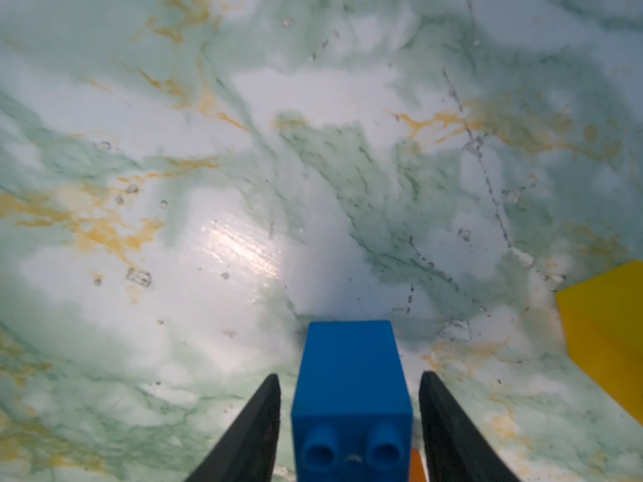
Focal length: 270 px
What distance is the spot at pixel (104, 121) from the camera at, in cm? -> That's 9.1cm.
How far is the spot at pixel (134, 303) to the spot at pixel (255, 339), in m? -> 0.047m
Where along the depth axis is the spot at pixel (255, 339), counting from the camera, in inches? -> 4.3in from the camera.
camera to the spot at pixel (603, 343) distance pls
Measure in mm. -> I'd estimate 82mm.
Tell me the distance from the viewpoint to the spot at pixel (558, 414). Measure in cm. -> Roughly 11.3cm.
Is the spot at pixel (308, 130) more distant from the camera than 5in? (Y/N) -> N
